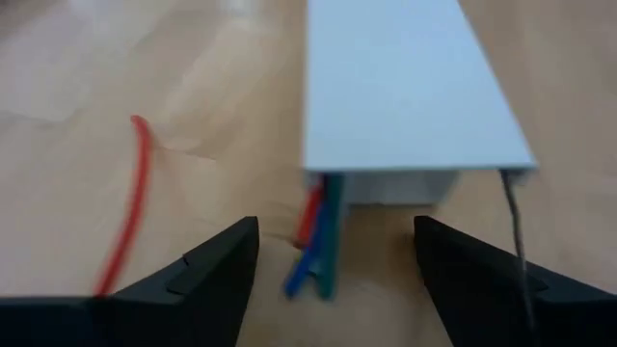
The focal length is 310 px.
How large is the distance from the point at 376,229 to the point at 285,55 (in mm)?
111

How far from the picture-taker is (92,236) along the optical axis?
0.116m

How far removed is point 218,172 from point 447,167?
0.296 feet

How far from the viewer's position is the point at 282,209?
4.74 inches

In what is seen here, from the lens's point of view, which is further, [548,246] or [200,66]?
[200,66]

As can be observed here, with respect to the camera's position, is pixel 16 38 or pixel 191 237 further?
pixel 16 38

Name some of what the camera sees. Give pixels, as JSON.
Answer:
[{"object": "cables", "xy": [318, 240]}]

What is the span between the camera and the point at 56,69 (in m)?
0.174

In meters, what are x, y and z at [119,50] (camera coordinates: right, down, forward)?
(-0.113, -0.074, 0.182)

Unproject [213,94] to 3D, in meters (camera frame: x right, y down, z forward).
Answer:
(-0.049, -0.041, 0.157)

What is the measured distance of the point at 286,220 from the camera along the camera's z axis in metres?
0.118

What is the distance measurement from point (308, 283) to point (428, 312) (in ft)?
0.130

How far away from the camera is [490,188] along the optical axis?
123mm

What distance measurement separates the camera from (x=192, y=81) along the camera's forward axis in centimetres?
16.4

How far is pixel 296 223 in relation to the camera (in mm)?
117

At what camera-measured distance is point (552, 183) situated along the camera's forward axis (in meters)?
0.122

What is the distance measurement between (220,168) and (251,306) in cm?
5.8

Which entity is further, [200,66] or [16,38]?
[16,38]
